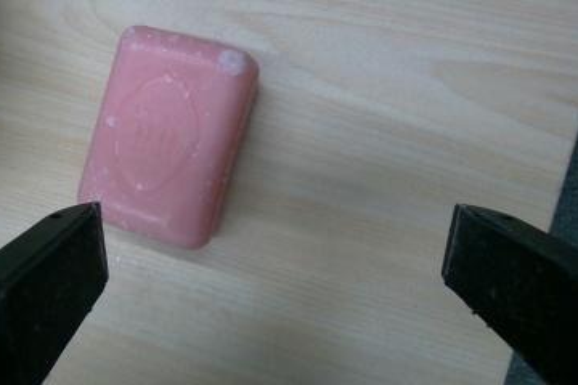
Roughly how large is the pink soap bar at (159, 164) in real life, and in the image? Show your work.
True span: about 7.4 cm
Edges: (141, 233), (195, 38)
Span in pixels = sqrt((195 - 141)^2 + (233 - 38)^2) = 202 px
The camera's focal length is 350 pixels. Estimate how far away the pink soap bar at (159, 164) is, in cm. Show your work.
Distance from the camera = focal length * true span / span in pixels = 350 * 7.4 / 202 = 12.8 cm
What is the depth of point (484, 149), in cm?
13.9
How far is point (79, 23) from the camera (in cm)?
16.2
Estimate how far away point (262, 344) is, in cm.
15.2
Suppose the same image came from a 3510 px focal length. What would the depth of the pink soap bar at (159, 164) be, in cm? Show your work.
Distance from the camera = focal length * true span / span in pixels = 3510 * 7.4 / 202 = 128.6 cm
